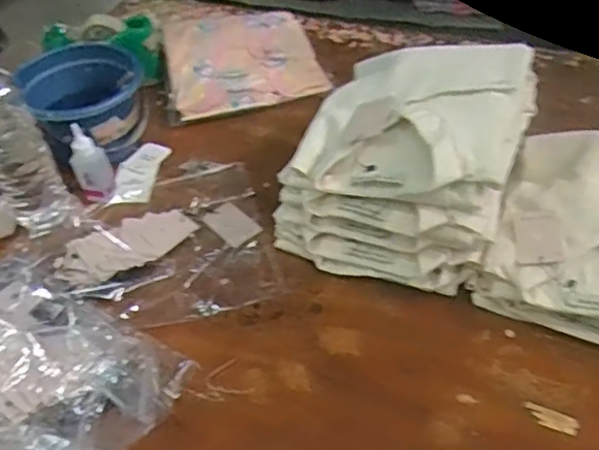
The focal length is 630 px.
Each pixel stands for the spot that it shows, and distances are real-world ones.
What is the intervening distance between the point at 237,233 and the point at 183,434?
293mm

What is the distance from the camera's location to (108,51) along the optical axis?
1021 mm

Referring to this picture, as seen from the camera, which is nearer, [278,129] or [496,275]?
[496,275]

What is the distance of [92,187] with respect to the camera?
0.92m

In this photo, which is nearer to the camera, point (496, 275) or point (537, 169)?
point (496, 275)

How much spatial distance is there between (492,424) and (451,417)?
0.138ft

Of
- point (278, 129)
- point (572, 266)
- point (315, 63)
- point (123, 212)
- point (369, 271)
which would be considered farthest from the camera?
point (315, 63)

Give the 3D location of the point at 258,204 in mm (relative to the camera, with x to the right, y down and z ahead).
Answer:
(-59, -29, 917)

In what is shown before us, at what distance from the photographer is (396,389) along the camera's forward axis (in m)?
0.70

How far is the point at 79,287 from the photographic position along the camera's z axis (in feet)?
2.59

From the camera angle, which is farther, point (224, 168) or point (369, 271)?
point (224, 168)

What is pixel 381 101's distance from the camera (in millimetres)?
786

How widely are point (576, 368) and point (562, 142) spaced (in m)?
0.30

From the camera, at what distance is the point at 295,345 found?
75.7 cm

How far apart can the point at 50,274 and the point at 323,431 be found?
16.56 inches

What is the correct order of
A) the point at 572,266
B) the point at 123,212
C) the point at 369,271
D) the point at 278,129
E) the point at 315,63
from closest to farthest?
the point at 572,266, the point at 369,271, the point at 123,212, the point at 278,129, the point at 315,63

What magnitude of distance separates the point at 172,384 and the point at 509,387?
377mm

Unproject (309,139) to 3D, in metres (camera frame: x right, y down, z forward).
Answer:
(0.012, -0.108, 0.803)

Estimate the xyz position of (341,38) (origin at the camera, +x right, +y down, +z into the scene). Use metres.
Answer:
(0.079, -0.354, 1.199)

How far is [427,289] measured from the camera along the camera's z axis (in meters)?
0.78

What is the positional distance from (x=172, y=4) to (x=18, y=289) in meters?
0.77

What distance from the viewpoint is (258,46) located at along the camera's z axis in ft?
3.72

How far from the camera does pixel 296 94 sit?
108.1 cm
